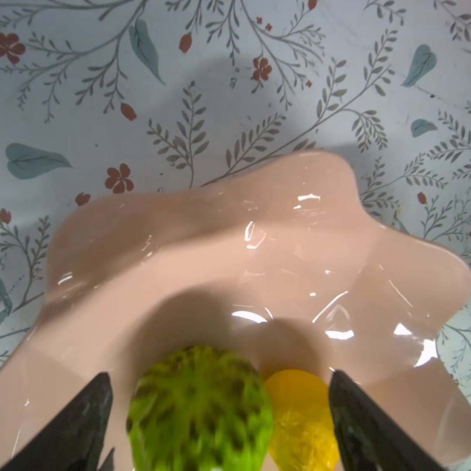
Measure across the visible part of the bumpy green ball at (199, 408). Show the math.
True span ~ 7.0 cm
Opposite edges: (129, 408), (271, 408)
Span in pixels = 271 - 129 = 142 px
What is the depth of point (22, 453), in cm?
6.1
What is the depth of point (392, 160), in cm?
19.2
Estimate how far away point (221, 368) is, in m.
0.13
